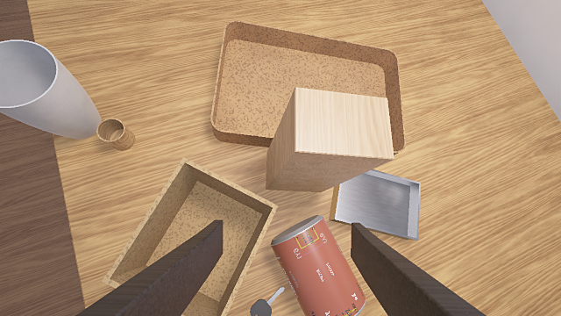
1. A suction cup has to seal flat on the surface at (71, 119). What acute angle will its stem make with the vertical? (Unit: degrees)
85 deg
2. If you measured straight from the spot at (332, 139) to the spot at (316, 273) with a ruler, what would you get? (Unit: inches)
6 in
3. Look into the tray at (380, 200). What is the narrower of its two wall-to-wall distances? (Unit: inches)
3 in
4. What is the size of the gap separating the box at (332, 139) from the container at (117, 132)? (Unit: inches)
7 in
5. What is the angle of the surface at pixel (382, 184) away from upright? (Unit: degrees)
90 deg
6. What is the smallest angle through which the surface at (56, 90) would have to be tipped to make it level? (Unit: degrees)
90 deg
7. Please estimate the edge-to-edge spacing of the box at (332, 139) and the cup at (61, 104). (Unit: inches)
9 in
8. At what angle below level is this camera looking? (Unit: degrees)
71 deg
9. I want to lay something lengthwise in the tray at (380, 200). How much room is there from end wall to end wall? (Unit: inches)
5 in
